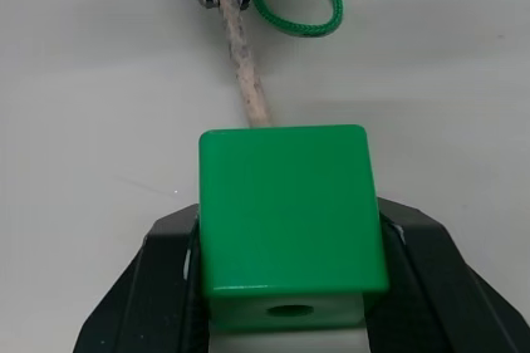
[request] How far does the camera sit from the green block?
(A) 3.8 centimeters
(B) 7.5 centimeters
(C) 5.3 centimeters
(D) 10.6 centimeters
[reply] (B) 7.5 centimeters
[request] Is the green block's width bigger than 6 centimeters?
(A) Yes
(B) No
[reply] (B) No
